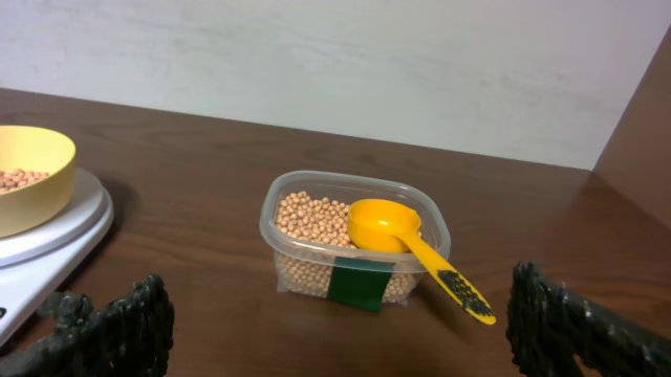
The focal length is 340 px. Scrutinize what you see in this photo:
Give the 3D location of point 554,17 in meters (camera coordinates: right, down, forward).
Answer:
(0.356, -0.273, 0.541)

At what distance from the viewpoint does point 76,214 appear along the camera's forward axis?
0.291 meters

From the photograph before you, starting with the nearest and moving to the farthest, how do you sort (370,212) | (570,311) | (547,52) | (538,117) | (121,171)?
1. (570,311)
2. (370,212)
3. (121,171)
4. (547,52)
5. (538,117)

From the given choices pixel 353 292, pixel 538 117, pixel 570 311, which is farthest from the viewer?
pixel 538 117

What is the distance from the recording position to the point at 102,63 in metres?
0.541

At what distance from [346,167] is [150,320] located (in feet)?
1.451

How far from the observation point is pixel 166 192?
397 millimetres

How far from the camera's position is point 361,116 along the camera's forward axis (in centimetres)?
60.6

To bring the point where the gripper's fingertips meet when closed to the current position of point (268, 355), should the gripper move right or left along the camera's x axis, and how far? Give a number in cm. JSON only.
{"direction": "left", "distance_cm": 4.6}

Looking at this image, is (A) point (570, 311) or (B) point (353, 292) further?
(B) point (353, 292)

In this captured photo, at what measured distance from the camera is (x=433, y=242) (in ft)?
0.967

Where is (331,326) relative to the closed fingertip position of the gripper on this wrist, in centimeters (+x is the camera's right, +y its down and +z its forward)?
(0.0, 7.9, 18.1)

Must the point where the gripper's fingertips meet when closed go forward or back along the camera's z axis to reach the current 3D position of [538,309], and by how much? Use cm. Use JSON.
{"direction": "back", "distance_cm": 1.7}

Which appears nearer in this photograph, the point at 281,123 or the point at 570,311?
the point at 570,311

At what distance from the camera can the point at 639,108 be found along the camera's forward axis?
599 mm

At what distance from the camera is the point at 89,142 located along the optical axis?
461 mm

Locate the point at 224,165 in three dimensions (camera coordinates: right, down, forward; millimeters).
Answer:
(-147, -28, 466)

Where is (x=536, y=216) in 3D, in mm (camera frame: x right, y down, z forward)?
(291, 42, 482)

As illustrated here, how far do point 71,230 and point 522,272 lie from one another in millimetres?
324

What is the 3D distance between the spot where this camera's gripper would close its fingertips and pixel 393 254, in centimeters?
16.6

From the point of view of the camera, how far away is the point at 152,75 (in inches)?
21.82

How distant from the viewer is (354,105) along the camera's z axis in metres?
0.596

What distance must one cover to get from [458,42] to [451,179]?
226 mm

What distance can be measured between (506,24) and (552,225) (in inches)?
12.79

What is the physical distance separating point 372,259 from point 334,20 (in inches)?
16.41

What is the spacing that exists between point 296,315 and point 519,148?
1.872 ft

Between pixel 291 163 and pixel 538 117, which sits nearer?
pixel 291 163
